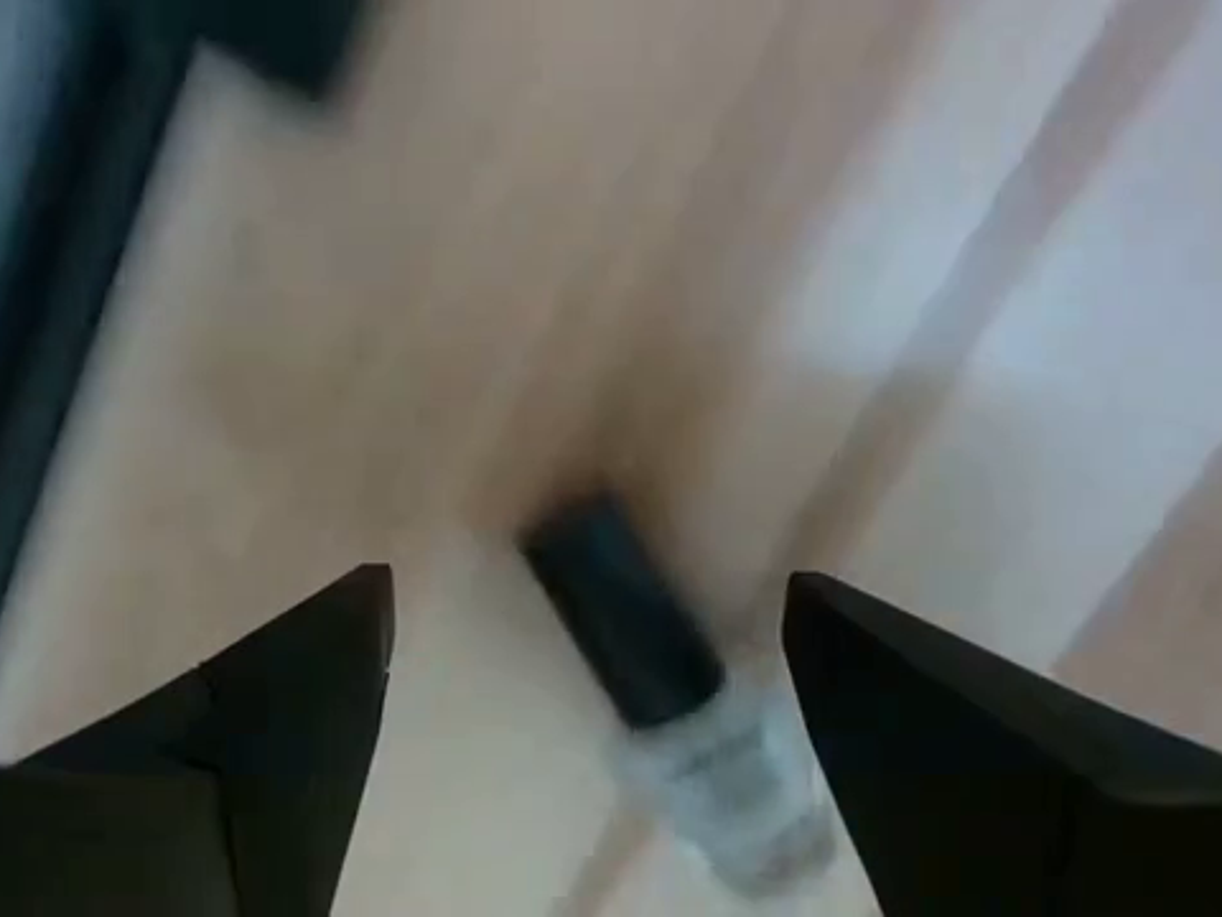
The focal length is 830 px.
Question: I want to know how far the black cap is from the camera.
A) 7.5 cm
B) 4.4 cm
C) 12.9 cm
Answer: C)

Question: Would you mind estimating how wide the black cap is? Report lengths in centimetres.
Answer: 1.8 cm

